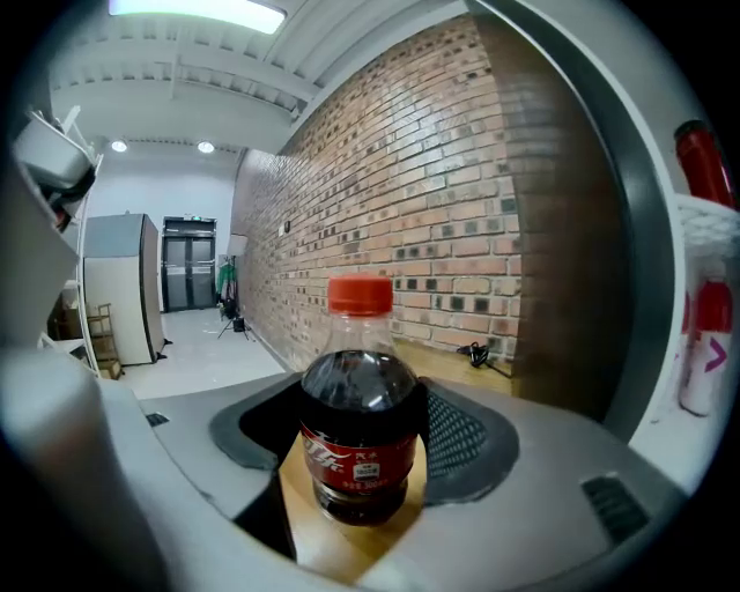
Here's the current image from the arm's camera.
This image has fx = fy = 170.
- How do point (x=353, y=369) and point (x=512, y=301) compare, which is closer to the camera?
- Point (x=353, y=369).
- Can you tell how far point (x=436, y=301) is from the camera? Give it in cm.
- Approx. 59 cm.
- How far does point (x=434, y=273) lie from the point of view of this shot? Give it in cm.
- Approx. 59 cm.
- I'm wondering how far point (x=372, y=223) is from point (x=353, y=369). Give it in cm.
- Approx. 77 cm.
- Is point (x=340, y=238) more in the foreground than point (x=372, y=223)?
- No.
